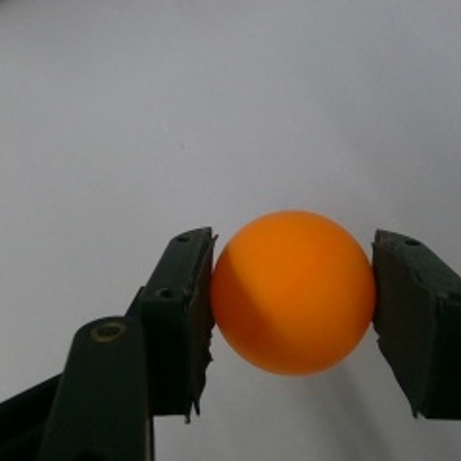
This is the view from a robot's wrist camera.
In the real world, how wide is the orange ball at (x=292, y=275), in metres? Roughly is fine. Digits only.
0.03
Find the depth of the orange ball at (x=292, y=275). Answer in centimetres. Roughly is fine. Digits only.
8
